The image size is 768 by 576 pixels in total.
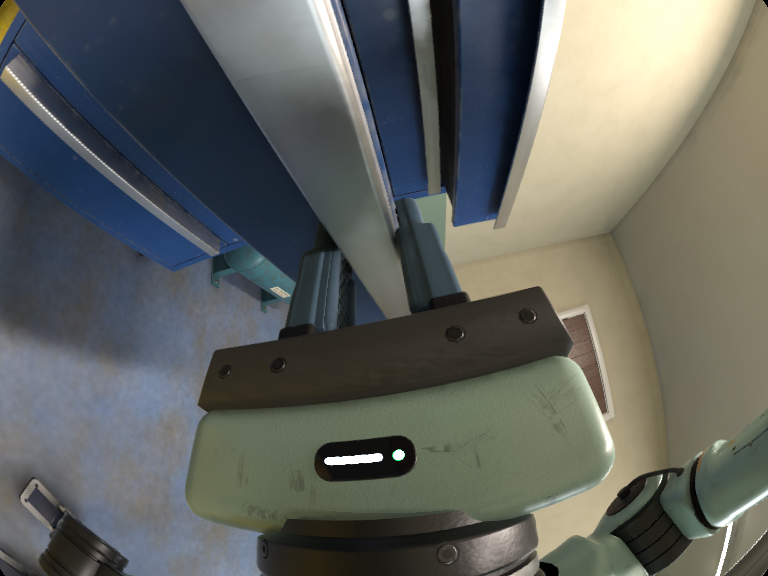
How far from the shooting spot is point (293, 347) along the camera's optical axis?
69mm

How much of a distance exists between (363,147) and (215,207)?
0.09 metres

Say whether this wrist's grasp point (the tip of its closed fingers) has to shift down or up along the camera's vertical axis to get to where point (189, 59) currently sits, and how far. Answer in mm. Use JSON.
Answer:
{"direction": "up", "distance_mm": 39}

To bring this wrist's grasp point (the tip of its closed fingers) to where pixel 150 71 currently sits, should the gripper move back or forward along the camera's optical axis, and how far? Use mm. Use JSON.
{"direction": "back", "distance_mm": 100}

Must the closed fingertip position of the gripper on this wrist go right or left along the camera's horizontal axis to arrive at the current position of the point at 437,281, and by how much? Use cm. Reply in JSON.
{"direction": "right", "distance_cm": 2.3}

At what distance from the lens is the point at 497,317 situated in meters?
0.06

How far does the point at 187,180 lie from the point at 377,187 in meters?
0.09

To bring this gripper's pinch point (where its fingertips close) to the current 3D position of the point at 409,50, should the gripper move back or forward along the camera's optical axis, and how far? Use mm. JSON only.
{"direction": "forward", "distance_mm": 122}

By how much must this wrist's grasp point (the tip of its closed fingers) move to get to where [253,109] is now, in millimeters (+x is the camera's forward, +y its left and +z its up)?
(-99, 23, 9)

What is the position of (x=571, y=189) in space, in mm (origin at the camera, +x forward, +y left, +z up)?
(1352, -1089, 572)

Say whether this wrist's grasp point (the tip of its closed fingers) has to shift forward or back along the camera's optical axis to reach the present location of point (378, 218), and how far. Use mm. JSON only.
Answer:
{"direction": "back", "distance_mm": 49}

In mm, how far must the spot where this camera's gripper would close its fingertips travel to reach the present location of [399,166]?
378

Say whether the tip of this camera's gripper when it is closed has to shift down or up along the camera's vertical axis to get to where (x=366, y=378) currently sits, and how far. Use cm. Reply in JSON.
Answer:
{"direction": "down", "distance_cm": 5.0}

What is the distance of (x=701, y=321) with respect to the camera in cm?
102.3

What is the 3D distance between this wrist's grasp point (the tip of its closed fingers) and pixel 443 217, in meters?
1.43

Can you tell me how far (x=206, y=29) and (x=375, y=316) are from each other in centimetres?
32.3

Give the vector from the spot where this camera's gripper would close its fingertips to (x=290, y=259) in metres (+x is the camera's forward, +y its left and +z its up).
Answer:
(0.033, 0.056, -0.012)

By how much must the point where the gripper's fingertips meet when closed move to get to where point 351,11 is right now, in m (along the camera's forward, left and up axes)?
(0.063, 0.030, 0.277)

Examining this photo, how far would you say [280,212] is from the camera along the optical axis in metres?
0.14

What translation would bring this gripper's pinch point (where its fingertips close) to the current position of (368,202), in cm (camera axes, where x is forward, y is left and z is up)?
(-5.8, -0.1, -0.3)
